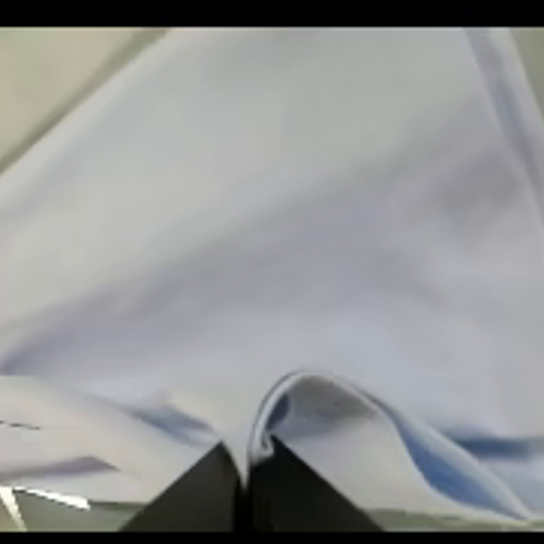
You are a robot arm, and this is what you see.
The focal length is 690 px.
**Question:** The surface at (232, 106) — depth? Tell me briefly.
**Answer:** That's 25.3 centimeters.

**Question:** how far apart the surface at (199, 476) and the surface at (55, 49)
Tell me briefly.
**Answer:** Straight line: 23.6 centimeters.

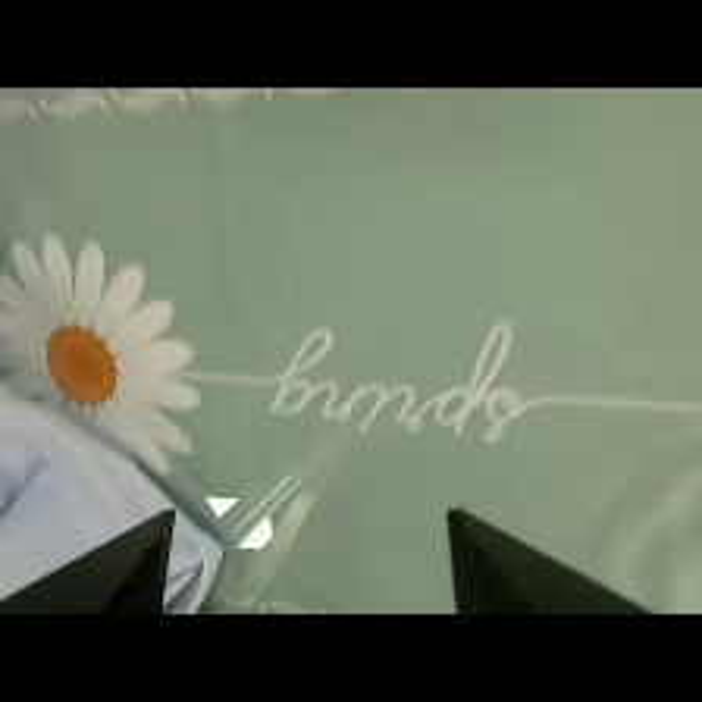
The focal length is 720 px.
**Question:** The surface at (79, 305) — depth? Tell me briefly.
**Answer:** That's 32.7 centimeters.

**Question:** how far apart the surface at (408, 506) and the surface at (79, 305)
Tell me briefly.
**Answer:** Straight line: 17.2 centimeters.

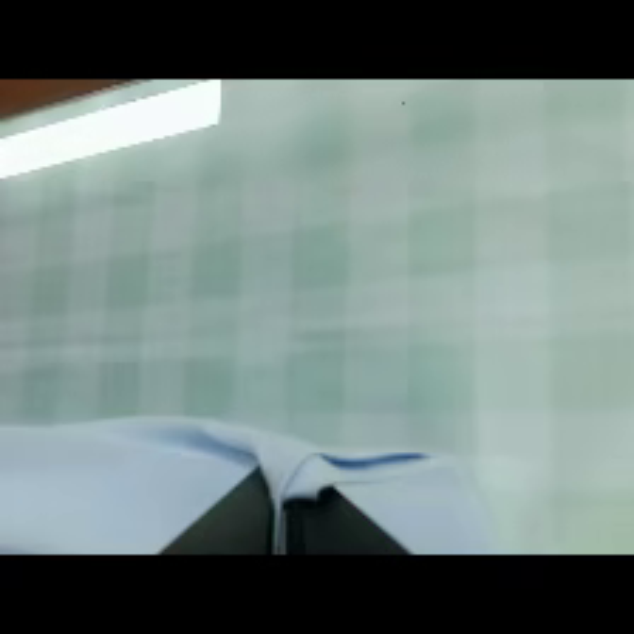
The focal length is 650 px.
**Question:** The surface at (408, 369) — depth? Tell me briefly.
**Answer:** That's 38.9 centimeters.

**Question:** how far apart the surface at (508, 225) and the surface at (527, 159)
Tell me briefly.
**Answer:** Straight line: 3.9 centimeters.

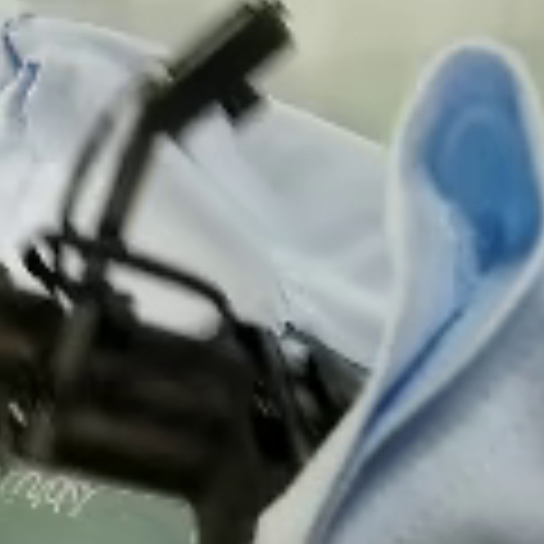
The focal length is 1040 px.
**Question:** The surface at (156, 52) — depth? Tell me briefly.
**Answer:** That's 53.1 centimeters.

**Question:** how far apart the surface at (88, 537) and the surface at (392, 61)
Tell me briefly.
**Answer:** Straight line: 28.0 centimeters.

